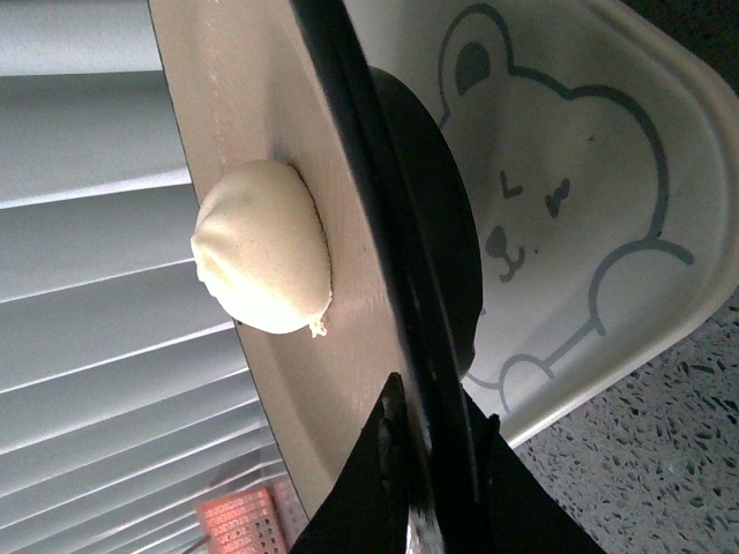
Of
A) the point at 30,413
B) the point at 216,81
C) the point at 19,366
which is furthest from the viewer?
the point at 30,413

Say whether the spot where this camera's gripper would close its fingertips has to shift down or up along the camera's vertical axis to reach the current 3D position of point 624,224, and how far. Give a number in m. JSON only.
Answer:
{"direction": "up", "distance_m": 0.035}

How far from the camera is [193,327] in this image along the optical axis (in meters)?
0.60

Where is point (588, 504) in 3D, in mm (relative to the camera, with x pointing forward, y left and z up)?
(135, -65, -66)

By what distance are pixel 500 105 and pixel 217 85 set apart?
0.12m

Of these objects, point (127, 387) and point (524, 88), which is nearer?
point (524, 88)

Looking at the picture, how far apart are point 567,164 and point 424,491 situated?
8.1 cm

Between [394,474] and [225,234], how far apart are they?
0.325 feet

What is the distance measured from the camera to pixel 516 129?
12.2cm

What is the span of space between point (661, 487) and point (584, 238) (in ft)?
0.21

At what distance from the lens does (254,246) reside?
0.469 ft

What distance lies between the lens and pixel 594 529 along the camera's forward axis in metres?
0.14

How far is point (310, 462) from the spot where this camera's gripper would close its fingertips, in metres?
0.13

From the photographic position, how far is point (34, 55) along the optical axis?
297 millimetres

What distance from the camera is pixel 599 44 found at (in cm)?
9.2

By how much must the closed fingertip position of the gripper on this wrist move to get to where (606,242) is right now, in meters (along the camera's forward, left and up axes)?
(0.003, -0.046, 0.031)

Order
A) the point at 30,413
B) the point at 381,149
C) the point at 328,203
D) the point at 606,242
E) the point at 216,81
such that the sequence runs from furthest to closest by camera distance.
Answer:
the point at 30,413 → the point at 216,81 → the point at 328,203 → the point at 606,242 → the point at 381,149

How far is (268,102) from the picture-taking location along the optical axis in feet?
0.53

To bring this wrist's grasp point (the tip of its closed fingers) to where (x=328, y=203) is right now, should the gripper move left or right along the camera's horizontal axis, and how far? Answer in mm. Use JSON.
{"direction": "left", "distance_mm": 21}

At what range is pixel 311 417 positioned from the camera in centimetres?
21.0

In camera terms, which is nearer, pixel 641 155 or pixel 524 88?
pixel 641 155

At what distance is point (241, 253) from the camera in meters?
0.14

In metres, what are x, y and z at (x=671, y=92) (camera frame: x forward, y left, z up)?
(0.082, -0.054, 0.034)

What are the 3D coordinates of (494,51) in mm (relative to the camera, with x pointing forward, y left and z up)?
(123, -34, 62)

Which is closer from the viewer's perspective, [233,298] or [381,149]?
[381,149]

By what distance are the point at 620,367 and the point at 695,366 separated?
15mm

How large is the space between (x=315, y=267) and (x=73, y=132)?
0.33 metres
